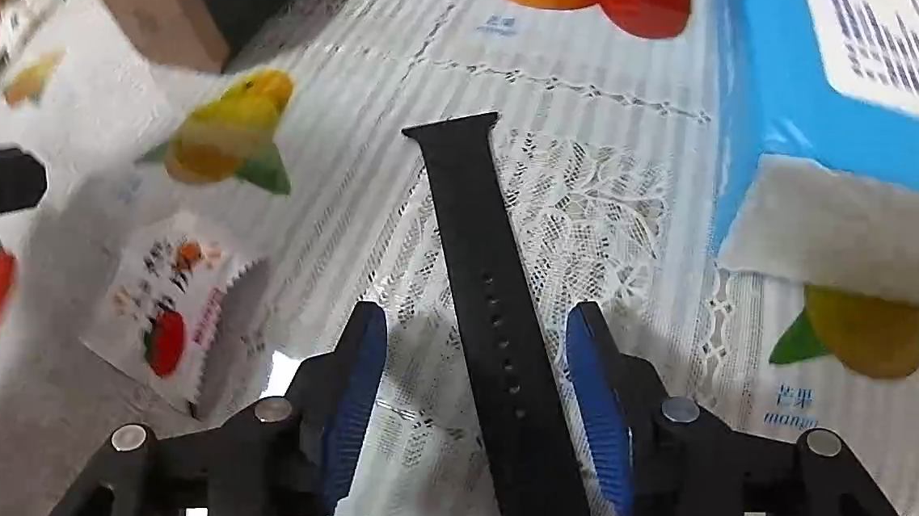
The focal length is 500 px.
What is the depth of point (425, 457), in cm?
11.2
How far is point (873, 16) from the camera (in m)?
0.098
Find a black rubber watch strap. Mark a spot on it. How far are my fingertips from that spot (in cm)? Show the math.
Where the fingertips would meet: pixel (481, 325), depth ≈ 12.9 cm
Black rubber watch strap: pixel (540, 493), depth ≈ 10.3 cm
Ahead = object depth − fingertip depth = 10.3 − 12.9 = -2.6 cm
Right of the fingertips ≈ 1.4 cm
Down from the fingertips ≈ 3.7 cm
Straight-line distance = √(ahead² + right² + down²) = √((-2.6)² + 1.4² + 3.7²) = 4.7 cm
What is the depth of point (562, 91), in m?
0.172
